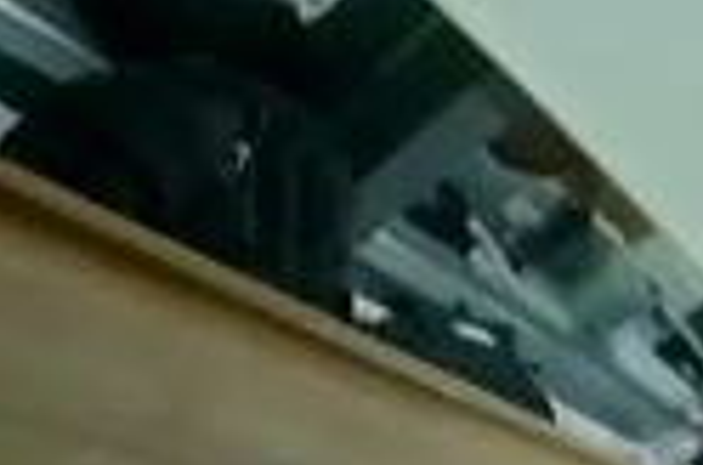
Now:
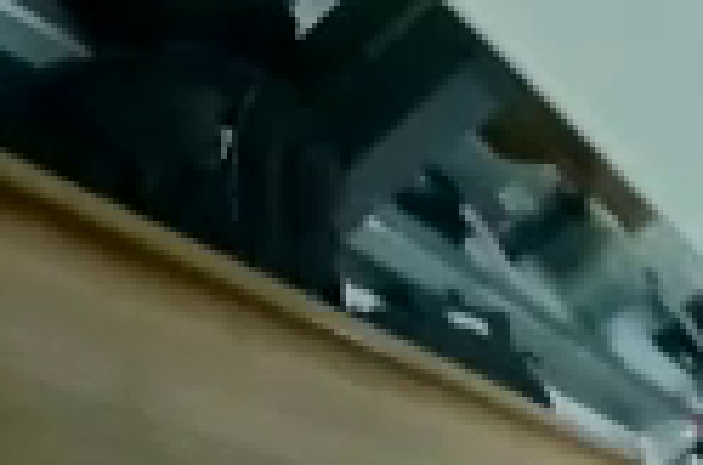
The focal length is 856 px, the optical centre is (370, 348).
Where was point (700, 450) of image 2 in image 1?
[698, 463]
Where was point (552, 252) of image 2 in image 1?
[556, 263]
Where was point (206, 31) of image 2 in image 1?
[221, 44]
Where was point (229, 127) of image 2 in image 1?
[245, 142]
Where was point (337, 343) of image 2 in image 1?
[351, 358]
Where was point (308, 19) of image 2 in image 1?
[316, 27]
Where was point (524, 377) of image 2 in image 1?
[528, 389]
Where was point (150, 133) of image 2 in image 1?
[168, 147]
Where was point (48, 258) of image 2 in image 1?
[93, 281]
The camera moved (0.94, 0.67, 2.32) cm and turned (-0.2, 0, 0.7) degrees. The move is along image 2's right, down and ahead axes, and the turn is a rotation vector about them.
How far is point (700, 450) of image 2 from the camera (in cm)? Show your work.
Same point in image 1: (698, 463)
Lens distortion: too large to triangulate
Estimated depth: about 133.6 cm
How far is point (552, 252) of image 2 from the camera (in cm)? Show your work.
Same point in image 1: (556, 263)
Lens distortion: small
Corrected for the turn = (556, 263) rotated by (0.2, 0, -0.7) degrees = (555, 258)
Disparity in y = 258 - 252 = 6 px, too small to triangulate
Estimated depth: about 179.1 cm
